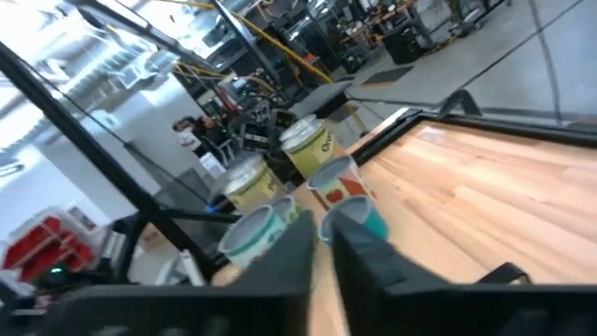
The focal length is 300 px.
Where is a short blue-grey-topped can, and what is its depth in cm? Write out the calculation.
Position in the image: (256, 231)
Endpoints: (229, 258), (274, 213)
Apparent size = √((274 − 229)² + (258 − 213)²) = 64 px
Real size ≈ 5.8 cm
Depth = focal length × real size ÷ apparent size = 300 × 5.8 ÷ 64 = 27.2 cm
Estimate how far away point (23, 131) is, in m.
4.448
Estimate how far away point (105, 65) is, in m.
4.442
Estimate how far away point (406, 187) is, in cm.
61.0
